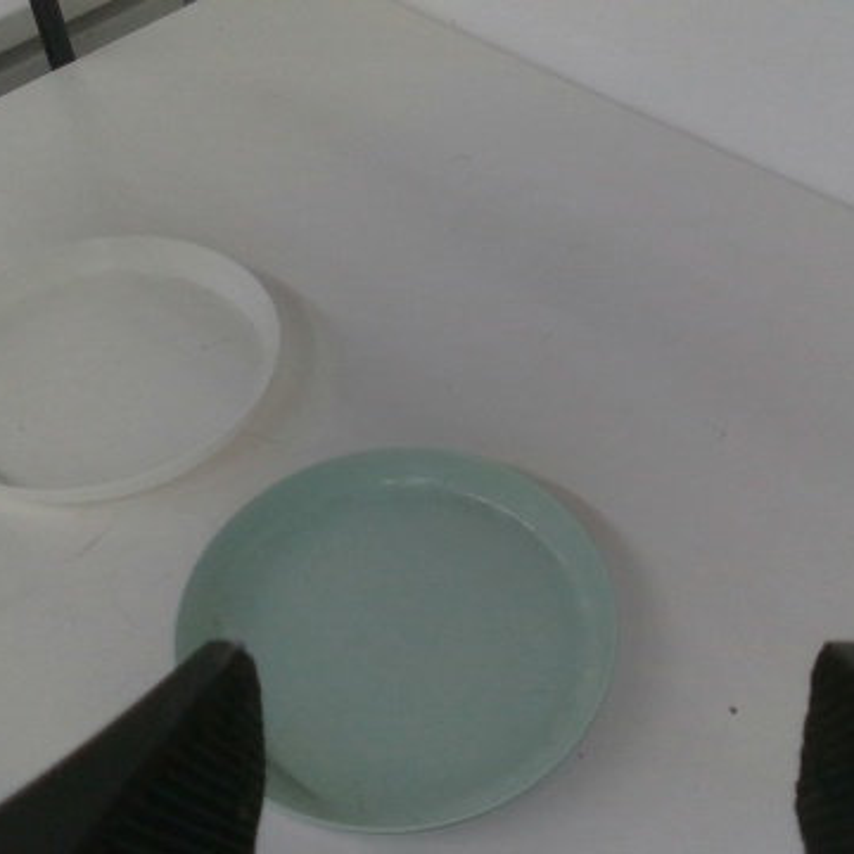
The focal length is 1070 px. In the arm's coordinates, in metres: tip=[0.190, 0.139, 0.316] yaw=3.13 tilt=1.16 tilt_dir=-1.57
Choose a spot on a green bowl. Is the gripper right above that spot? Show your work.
Green bowl: at (399, 639)
Going straight down, the gripper lands: below the image
Error right in the image: about -0.047 m
Error up in the image: about 0.209 m
Image right, in the arm's axes = (cos(yaw), sin(yaw)) = (cos(3.13), sin(3.13)) = (-1.000, 0.012)
Image up, in the arm's axes = (-sin(yaw), cos(yaw)) = (-0.012, -1.000)
Move = error right * image right + error up * image up = -0.047 * (-1.000, 0.012) + 0.209 * (-0.012, -1.000) = (0.044, -0.210) m
New position = tip + move = (0.190, 0.139) + (0.044, -0.210) = (0.234, -0.071) m
Distance to move = sqrt(0.044^2 + (-0.210)^2) = 0.215 m
Lined up (within 0.02 m)? 0.215 >= 0.02, so no
